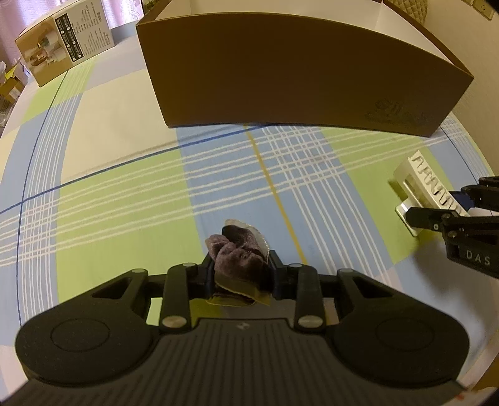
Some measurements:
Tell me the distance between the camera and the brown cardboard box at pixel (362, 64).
15.6 cm
